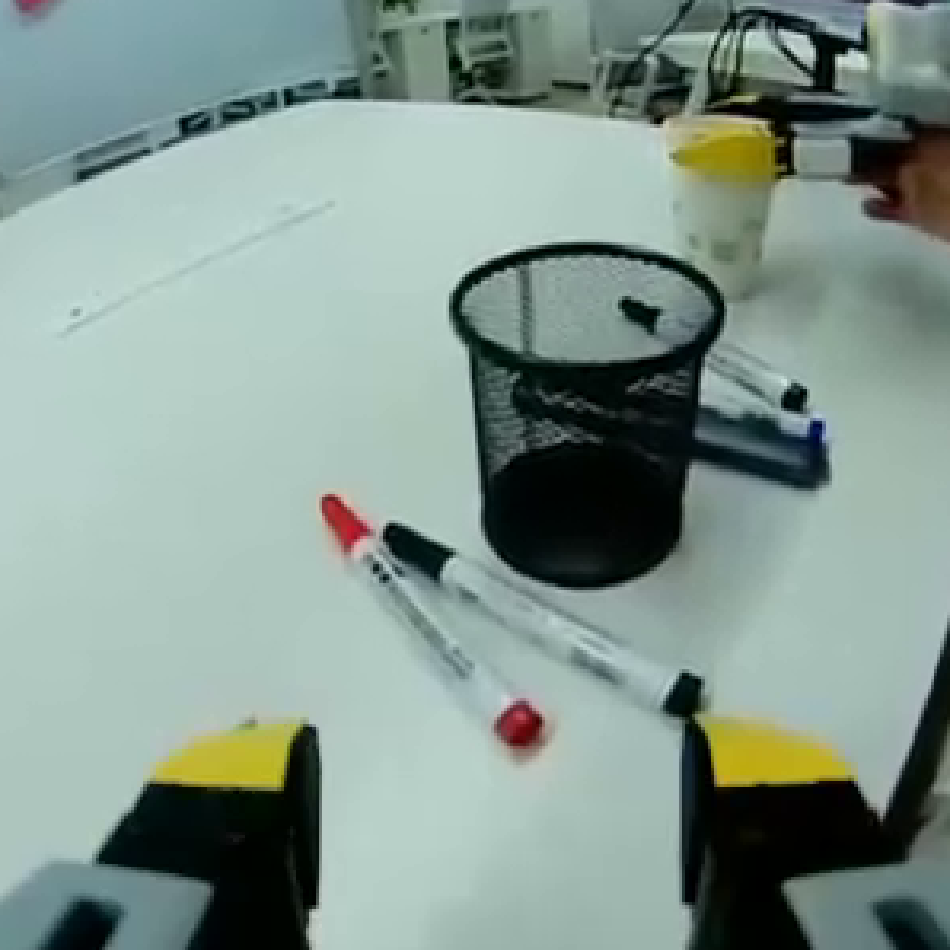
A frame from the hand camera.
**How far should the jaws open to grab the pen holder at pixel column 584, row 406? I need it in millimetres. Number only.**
69

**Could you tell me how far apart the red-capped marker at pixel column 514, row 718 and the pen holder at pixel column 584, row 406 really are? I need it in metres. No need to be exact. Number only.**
0.10

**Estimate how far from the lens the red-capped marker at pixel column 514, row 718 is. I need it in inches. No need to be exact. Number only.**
7

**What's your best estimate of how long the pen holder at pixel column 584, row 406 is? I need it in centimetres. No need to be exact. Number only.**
13

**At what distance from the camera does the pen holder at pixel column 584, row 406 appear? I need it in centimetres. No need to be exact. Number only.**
19

